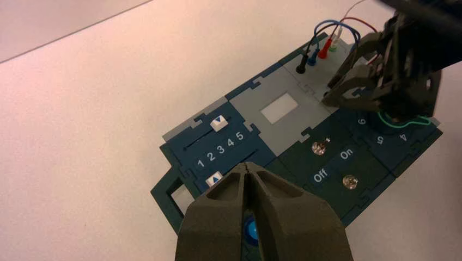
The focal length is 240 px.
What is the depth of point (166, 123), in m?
0.381
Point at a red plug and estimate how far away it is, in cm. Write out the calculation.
Location: (323, 54)
Opposite edges: (321, 58), (331, 39)
Size in pixels = √((331 − 321)² + (58 − 39)²) = 21 px
Real size ≈ 2.9 cm
Depth = focal length × real size / size in pixels = 240 × 2.9 / 21 = 33.1 cm
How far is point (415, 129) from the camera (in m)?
0.303
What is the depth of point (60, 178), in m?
0.341
